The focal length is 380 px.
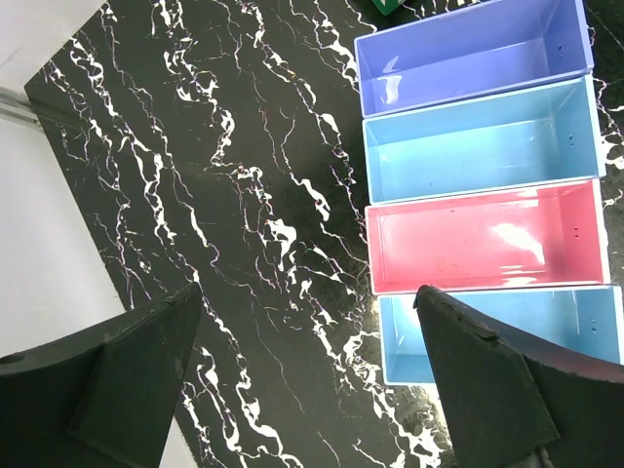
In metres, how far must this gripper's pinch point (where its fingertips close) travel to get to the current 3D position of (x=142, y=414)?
0.072

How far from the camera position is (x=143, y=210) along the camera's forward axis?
481 millimetres

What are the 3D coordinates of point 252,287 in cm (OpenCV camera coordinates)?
(-6.9, 5.6, 43.0)

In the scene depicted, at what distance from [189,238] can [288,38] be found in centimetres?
25.8

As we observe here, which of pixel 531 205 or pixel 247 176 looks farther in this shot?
pixel 247 176

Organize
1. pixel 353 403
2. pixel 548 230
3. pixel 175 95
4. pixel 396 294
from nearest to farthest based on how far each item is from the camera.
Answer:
pixel 396 294 → pixel 548 230 → pixel 353 403 → pixel 175 95

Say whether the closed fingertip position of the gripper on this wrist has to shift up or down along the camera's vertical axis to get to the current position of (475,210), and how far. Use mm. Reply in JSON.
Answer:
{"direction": "up", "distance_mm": 45}

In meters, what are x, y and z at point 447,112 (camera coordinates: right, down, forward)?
(0.110, -0.103, 0.311)

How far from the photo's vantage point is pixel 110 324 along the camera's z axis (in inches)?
3.74

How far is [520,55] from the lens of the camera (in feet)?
1.140

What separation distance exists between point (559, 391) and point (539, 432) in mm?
11

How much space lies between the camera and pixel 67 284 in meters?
0.474

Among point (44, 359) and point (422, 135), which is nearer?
point (44, 359)

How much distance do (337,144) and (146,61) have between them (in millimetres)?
287

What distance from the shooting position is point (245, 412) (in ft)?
1.402

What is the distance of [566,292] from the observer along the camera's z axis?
33.0 centimetres

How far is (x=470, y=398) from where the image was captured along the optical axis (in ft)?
0.322

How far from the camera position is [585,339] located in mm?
311

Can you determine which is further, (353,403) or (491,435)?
(353,403)

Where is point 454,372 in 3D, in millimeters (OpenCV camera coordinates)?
(41, 39, 109)

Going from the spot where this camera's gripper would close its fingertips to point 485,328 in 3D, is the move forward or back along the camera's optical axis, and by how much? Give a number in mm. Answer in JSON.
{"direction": "back", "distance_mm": 54}

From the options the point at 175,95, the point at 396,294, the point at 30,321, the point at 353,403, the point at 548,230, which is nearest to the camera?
the point at 396,294

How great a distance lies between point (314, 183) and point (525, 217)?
207 millimetres

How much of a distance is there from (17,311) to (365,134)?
412mm

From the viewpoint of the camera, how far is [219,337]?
440 mm

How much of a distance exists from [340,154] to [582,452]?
362mm

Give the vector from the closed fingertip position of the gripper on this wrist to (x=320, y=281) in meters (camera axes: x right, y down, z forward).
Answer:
(0.009, 0.027, 0.255)
